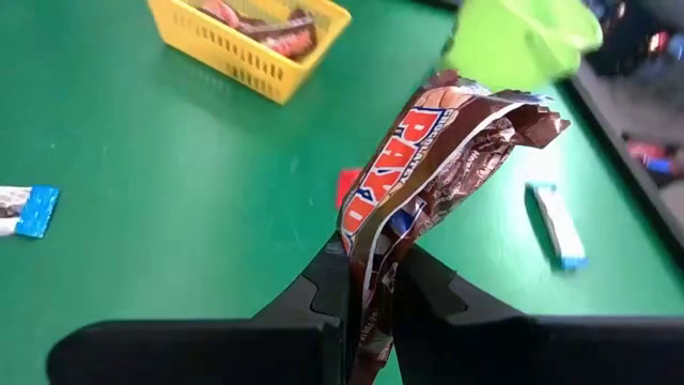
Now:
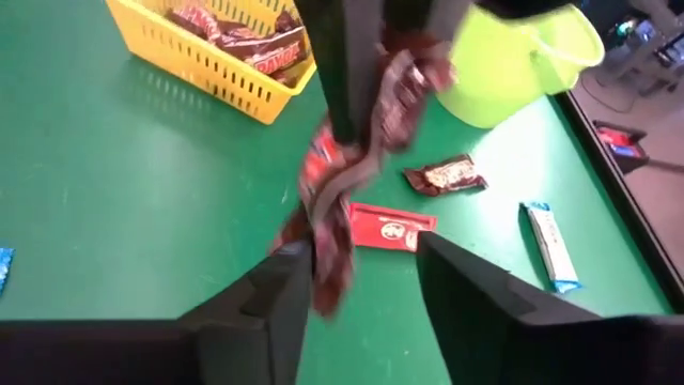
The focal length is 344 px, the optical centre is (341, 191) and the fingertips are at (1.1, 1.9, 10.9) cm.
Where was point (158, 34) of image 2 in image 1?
[187, 21]
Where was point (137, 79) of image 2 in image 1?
[168, 64]
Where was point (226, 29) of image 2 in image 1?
[245, 21]
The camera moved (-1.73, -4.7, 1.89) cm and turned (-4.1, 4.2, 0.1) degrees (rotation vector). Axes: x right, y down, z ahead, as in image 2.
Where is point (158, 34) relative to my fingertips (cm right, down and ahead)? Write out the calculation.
In image 1: (187, 21)
Lens distortion: small
With the camera's turn undone = (187, 21) rotated by (4.1, -4.2, -0.1) degrees = (148, -18)
Shift in y = -18 - 34 = -52 px
Pixels from centre = -18 - 191 = -209 px
Depth = (focal length × move down - pixels from centre × move ahead) / shift = (344 × (-4.7) - (-209) × 1.89) / (-52) = (-1616.8 - (-395.01)) / (-52) = -1221.79 / (-52) = 23.5 cm
Right of the camera = (x - centre x) × depth / focal length = (158 - 341) × 23.5 / 344 = -12.5 cm
Down from the camera = (y - centre y) × depth / focal length = (34 - 191) × 23.5 / 344 = -10.7 cm
From the fingertips = (right, down, depth) - fingertips = (-12.5, -10.7, 23.5) - (1.1, 1.9, 10.9) = (-13.6, -12.6, 12.6) cm
Between the fingers? no
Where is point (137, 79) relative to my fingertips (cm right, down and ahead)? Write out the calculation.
In image 1: (168, 64)
Lens distortion: small
With the camera's turn undone = (168, 64) rotated by (4.1, -4.2, -0.1) degrees = (129, 29)
Shift in y = 29 - 79 = -50 px
Pixels from centre = 29 - 191 = -162 px
Depth = (focal length × move down - pixels from centre × move ahead) / shift = (344 × (-4.7) - (-162) × 1.89) / (-50) = (-1616.8 - (-306.18)) / (-50) = -1310.62 / (-50) = 26.2 cm
Right of the camera ≈ -15.7 cm
Down from the camera ≈ -8.6 cm
From the fingertips = (right, down, depth) - fingertips = (-15.7, -8.6, 26.2) - (1.1, 1.9, 10.9) = (-16.8, -10.5, 15.3) cm
Between the fingers? no
